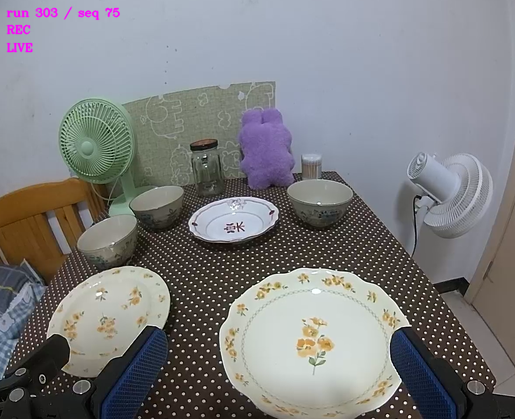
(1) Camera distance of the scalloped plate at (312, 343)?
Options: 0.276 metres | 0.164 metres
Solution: 0.276 metres
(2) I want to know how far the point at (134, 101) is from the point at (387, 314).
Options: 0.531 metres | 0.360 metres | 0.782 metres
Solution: 0.782 metres
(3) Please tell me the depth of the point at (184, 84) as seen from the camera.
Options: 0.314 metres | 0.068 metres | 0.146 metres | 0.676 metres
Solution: 0.676 metres
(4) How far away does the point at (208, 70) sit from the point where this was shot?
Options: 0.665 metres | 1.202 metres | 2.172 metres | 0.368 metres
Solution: 0.665 metres
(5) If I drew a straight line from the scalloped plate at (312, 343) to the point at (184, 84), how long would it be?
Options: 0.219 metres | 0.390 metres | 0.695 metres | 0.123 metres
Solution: 0.695 metres
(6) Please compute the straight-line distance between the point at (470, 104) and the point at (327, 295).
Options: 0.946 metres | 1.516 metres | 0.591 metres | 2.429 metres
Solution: 0.946 metres
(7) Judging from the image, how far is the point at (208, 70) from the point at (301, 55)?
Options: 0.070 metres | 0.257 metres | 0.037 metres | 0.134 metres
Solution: 0.257 metres
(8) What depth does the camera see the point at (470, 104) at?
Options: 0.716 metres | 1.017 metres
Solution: 0.716 metres
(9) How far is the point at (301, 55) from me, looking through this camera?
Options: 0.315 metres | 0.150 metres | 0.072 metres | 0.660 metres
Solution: 0.660 metres
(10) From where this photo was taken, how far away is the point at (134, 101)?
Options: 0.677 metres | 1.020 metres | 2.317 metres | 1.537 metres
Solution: 0.677 metres
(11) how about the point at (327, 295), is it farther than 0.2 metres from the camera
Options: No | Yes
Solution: Yes
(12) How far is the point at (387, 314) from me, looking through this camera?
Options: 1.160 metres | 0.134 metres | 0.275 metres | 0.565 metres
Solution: 0.275 metres
